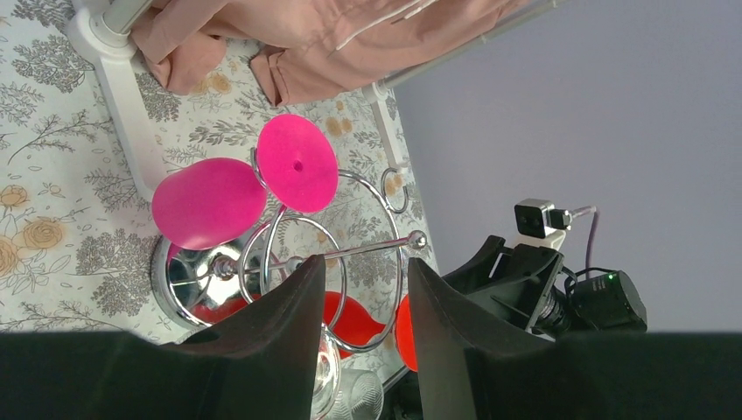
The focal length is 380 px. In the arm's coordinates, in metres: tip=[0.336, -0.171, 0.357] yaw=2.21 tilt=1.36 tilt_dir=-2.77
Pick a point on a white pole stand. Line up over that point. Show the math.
White pole stand: pixel (104, 47)
Going straight down, the gripper lands at: (85, 314)
Gap right in the picture ≈ -0.053 m (measured in the arm's xy plane; from this camera angle, the point appears right of the landing spot)
Gap up in the picture ≈ 0.264 m
Picture right, in the arm's axes = (cos(yaw), sin(yaw)) = (cos(2.21), sin(2.21)) = (-0.597, 0.803)
Picture up, in the arm's axes = (-sin(yaw), cos(yaw)) = (-0.803, -0.597)
Move = gap right × picture right + gap up × picture up = -0.053 × (-0.597, 0.803) + 0.264 × (-0.803, -0.597) = (-0.180, -0.200) m
New position = tip + move = (0.336, -0.171) + (-0.180, -0.200) = (0.156, -0.371) m
Length of the move = √((-0.180)² + (-0.200)²) = 0.269 m
Lined up before the move (within 0.02 m)? 0.269 ≥ 0.02, so no
